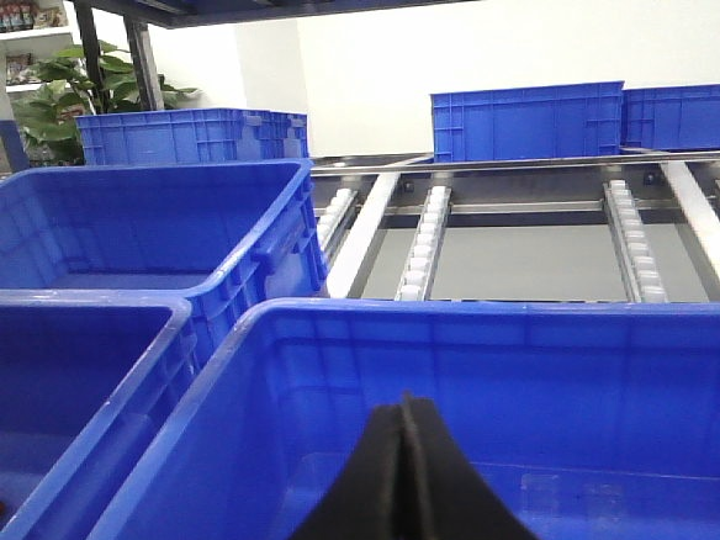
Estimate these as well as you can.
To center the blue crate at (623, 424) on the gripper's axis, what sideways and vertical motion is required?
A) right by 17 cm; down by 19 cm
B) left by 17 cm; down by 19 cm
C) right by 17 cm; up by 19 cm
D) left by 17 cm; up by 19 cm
A

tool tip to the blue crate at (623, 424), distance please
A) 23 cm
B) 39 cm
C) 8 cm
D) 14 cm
B

